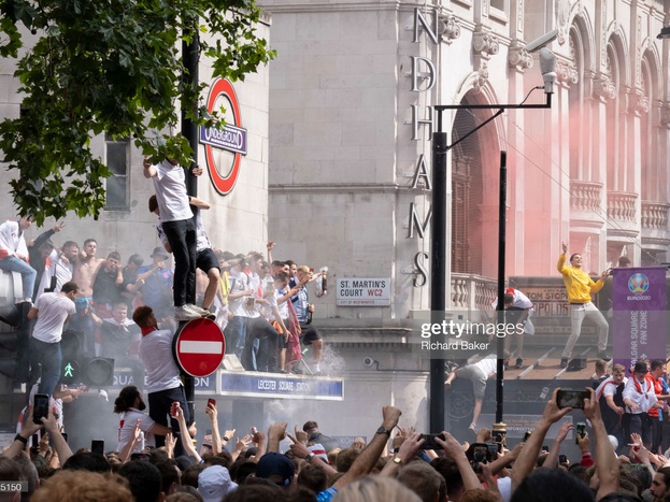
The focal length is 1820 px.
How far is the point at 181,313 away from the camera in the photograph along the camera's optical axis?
1644 cm

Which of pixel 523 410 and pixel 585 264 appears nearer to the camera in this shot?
pixel 523 410

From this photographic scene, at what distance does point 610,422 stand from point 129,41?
1741cm

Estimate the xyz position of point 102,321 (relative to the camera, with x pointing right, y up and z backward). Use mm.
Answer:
(-3470, -1060, -27253)

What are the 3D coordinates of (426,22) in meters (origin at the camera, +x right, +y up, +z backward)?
(2.26, 5.66, -45.06)

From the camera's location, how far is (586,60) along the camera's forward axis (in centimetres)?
5624

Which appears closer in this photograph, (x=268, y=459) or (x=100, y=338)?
(x=268, y=459)

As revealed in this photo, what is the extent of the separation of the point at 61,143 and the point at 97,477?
1025 cm

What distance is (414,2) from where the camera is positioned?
4490cm

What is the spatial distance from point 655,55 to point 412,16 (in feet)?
59.5

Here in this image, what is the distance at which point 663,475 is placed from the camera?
12084 mm

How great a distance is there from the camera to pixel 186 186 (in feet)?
58.6

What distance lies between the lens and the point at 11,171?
27.0m

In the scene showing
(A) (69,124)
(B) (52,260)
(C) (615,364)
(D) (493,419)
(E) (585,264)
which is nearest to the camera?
(A) (69,124)

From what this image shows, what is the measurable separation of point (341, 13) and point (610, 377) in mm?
16475

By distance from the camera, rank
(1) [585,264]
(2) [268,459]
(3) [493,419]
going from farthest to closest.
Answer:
(1) [585,264] > (3) [493,419] > (2) [268,459]

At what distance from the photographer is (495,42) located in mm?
48934

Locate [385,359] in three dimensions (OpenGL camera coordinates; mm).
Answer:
(1237, -2657, -44624)

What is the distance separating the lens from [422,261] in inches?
1765

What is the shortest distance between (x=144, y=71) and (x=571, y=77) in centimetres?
3985

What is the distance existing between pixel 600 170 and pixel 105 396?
3349 centimetres

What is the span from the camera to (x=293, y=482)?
1105 centimetres

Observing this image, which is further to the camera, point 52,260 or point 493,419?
point 493,419
